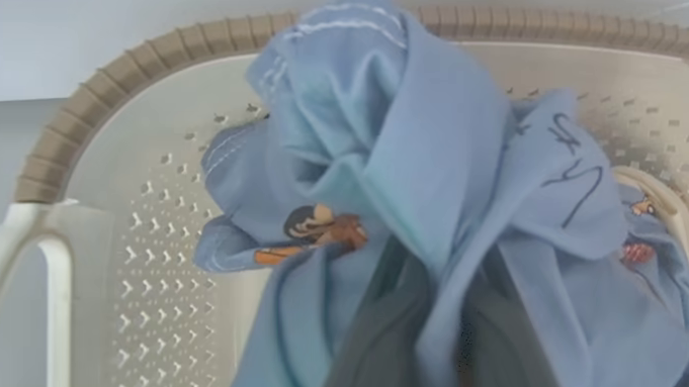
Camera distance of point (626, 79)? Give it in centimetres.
18.5cm
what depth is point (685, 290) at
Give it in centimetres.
18.3cm
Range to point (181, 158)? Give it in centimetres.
20.7cm
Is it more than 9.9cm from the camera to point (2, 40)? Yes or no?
Yes
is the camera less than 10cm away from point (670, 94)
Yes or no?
No
